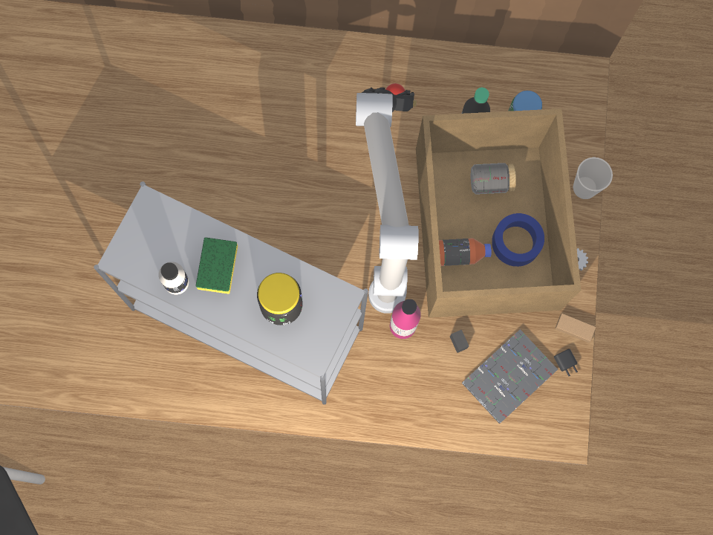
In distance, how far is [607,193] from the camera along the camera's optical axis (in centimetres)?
354.1

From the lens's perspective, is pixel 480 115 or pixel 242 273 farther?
pixel 480 115

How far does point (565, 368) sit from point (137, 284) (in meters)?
0.974

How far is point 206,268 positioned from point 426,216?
567mm

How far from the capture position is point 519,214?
259.1 centimetres

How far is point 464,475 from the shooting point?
3339 mm

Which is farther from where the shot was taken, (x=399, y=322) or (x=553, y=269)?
(x=553, y=269)

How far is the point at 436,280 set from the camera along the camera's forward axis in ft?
7.807

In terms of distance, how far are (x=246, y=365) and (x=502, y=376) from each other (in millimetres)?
569

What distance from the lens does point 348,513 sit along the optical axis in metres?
3.308

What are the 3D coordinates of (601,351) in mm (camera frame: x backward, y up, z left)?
(-3429, -252, -733)

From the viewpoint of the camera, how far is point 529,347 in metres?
2.558

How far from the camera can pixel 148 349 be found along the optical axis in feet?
8.388

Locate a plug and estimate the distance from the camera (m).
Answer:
[566, 360], 2.548 m

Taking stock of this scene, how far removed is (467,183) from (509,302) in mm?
336

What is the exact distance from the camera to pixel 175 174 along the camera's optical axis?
8.691ft

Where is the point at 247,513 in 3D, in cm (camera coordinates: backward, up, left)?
(-330.2, -70.8, 31.3)

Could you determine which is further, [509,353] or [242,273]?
[509,353]
